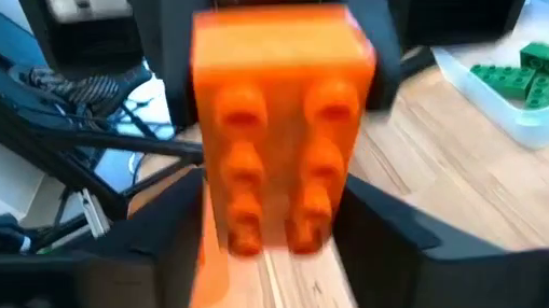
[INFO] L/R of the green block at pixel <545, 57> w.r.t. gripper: right
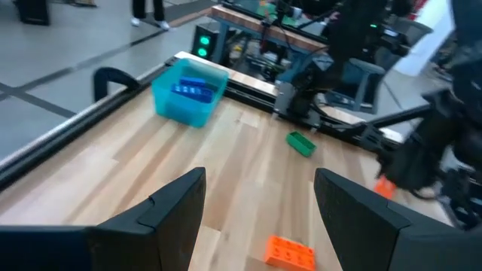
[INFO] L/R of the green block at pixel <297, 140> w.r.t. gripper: right
